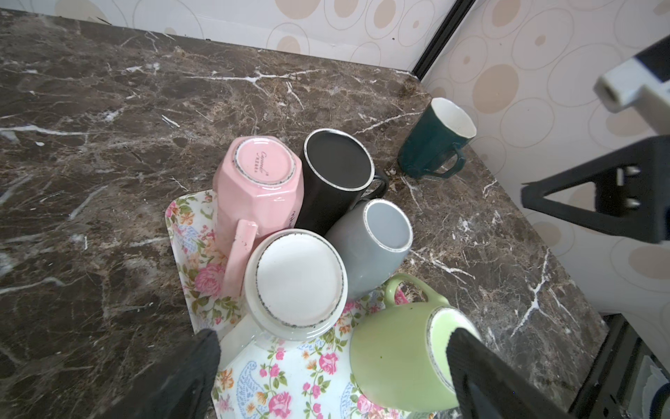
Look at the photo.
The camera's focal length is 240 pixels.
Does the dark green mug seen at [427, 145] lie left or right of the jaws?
right
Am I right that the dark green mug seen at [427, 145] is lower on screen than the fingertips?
no
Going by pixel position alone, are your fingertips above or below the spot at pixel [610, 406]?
above
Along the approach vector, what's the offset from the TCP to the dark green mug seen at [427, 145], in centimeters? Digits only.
31.3
